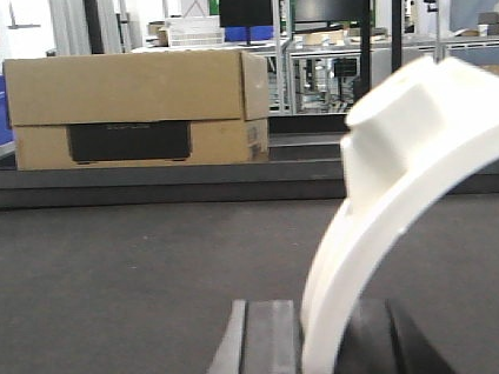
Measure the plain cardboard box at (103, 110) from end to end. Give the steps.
True span ≈ 48.6 cm
Opposite edges: (11, 114), (267, 105)
Span in pixels = √((267 - 11)² + (114 - 105)²) = 256 px
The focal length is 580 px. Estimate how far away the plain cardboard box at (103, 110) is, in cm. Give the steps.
Depth = focal length × true span / span in pixels = 580 × 48.6 / 256 = 110.1 cm
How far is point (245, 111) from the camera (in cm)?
109.8
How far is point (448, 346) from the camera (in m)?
0.63
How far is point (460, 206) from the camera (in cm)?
101.2
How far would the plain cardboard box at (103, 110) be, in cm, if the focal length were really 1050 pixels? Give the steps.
Depth = focal length × true span / span in pixels = 1050 × 48.6 / 256 = 199.3 cm
